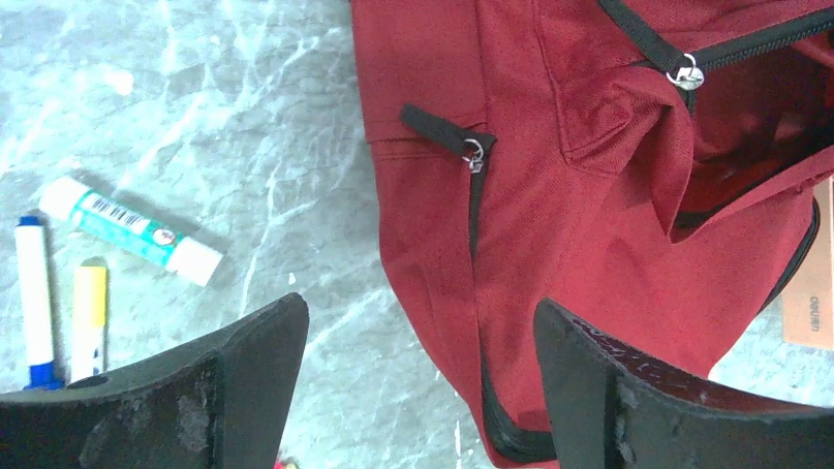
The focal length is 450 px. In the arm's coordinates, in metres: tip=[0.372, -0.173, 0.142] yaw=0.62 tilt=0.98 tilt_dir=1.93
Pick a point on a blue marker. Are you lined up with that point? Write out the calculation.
Blue marker: at (33, 300)
Going straight down, the gripper lands at: (347, 286)
Offset right in the picture ≈ -0.152 m
Offset up in the picture ≈ -0.007 m
Picture right, in the arm's axes = (cos(yaw), sin(yaw)) = (cos(0.62), sin(0.62)) = (0.814, 0.581)
Picture up, in the arm's axes = (-sin(yaw), cos(yaw)) = (-0.581, 0.814)
Move = offset right × picture right + offset up × picture up = -0.152 × (0.814, 0.581) + (-0.007) × (-0.581, 0.814) = (-0.120, -0.094) m
Goal = tip + move = (0.372, -0.173) + (-0.120, -0.094) = (0.252, -0.267) m
Distance to move = √((-0.120)² + (-0.094)²) = 0.152 m
Lined up (within 0.02 m)? 0.152 ≥ 0.02, so no
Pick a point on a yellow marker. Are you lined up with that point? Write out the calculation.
Yellow marker: at (89, 321)
Going straight down, the gripper lands at: (347, 286)
Offset right in the picture ≈ -0.130 m
Offset up in the picture ≈ -0.018 m
Picture right, in the arm's axes = (cos(yaw), sin(yaw)) = (cos(0.62), sin(0.62)) = (0.814, 0.581)
Picture up, in the arm's axes = (-sin(yaw), cos(yaw)) = (-0.581, 0.814)
Move = offset right × picture right + offset up × picture up = -0.130 × (0.814, 0.581) + (-0.018) × (-0.581, 0.814) = (-0.095, -0.090) m
Goal = tip + move = (0.372, -0.173) + (-0.095, -0.090) = (0.277, -0.263) m
Distance to move = √((-0.095)² + (-0.090)²) = 0.131 m
Lined up (within 0.02 m)? 0.131 ≥ 0.02, so no
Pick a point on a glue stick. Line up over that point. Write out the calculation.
Glue stick: at (128, 230)
Going straight down, the gripper lands at: (347, 286)
Offset right in the picture ≈ -0.111 m
Offset up in the picture ≈ 0.028 m
Picture right, in the arm's axes = (cos(yaw), sin(yaw)) = (cos(0.62), sin(0.62)) = (0.814, 0.581)
Picture up, in the arm's axes = (-sin(yaw), cos(yaw)) = (-0.581, 0.814)
Move = offset right × picture right + offset up × picture up = -0.111 × (0.814, 0.581) + 0.028 × (-0.581, 0.814) = (-0.107, -0.042) m
Goal = tip + move = (0.372, -0.173) + (-0.107, -0.042) = (0.265, -0.215) m
Distance to move = √((-0.107)² + (-0.042)²) = 0.115 m
Lined up already (within 0.02 m)? 0.115 ≥ 0.02, so no
